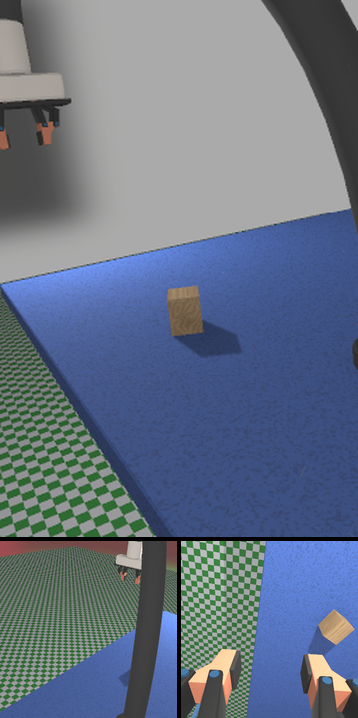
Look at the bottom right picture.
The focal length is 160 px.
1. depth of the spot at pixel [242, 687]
172.1 cm
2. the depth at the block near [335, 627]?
32.7 cm
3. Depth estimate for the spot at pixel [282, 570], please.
32.1 cm
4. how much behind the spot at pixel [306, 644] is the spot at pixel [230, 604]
81.1 cm
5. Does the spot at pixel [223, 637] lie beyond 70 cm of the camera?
yes
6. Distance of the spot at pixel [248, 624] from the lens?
130.6 cm
